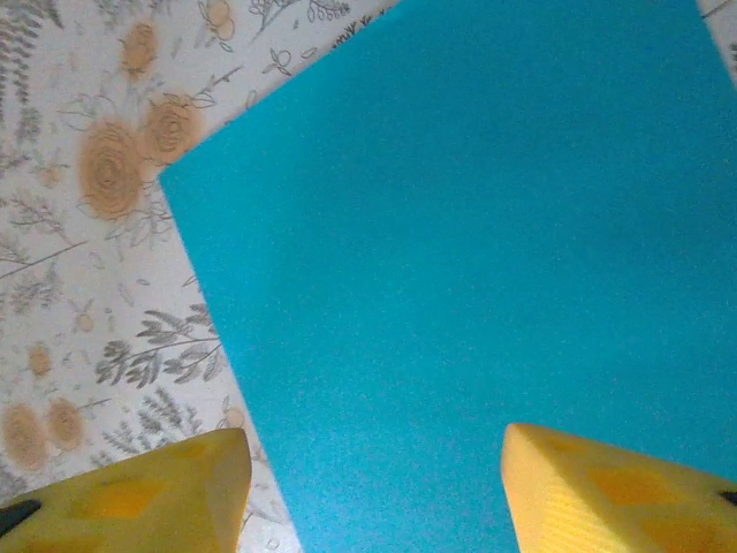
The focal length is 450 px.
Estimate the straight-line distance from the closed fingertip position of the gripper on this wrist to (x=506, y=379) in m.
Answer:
0.070

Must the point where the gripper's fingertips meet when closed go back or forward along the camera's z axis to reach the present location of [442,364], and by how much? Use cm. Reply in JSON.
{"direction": "forward", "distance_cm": 6.3}

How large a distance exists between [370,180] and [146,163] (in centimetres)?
10.9

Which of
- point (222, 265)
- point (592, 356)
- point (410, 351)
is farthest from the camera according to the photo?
point (222, 265)

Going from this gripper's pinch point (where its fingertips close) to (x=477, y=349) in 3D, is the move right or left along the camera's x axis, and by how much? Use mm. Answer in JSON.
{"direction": "right", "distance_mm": 34}

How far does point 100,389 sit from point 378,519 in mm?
157

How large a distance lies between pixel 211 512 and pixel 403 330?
97 mm

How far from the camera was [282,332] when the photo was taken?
0.594ft

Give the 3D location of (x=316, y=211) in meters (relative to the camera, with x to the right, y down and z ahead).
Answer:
(-0.021, -0.024, 0.169)

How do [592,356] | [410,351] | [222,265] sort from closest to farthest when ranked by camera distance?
1. [592,356]
2. [410,351]
3. [222,265]

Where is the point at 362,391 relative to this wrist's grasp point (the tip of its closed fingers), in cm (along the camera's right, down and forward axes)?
(-0.5, 0.8, 7.7)

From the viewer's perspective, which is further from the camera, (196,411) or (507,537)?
(196,411)

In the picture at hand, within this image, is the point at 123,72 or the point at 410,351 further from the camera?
the point at 123,72

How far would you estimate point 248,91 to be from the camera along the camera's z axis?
0.573 feet

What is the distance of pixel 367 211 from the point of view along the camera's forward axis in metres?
0.161

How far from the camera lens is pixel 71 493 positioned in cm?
6.6

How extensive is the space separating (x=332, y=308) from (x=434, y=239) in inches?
1.87

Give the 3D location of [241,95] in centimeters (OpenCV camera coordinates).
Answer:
(-5.1, -7.1, 17.6)

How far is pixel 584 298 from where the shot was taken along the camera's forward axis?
0.136 meters

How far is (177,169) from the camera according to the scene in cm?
19.3

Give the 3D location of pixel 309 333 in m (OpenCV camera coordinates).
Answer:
(-0.024, 0.022, 0.176)

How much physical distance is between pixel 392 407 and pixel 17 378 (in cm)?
23.1

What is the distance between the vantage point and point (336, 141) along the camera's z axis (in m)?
0.162

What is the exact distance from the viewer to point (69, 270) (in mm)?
228

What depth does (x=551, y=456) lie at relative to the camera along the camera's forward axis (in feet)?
0.242

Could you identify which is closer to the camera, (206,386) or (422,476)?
(422,476)
